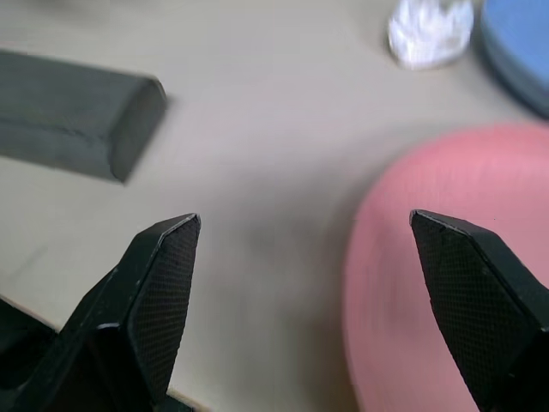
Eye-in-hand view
> Camera distance of the spot at pixel (192,269)?
Options: 29.5 centimetres | 16.8 centimetres | 9.6 centimetres | 51.9 centimetres
9.6 centimetres
> How far away from the viewer does the spot at pixel (438,224) sit?
Options: 8.7 centimetres | 17.0 centimetres
8.7 centimetres
> Need the farther of the spot at pixel (458,250) and the spot at pixel (272,357) from the camera.
Options: the spot at pixel (458,250) | the spot at pixel (272,357)
the spot at pixel (272,357)
> depth of the spot at pixel (383,202)
Options: 8.6 centimetres | 14.9 centimetres
14.9 centimetres
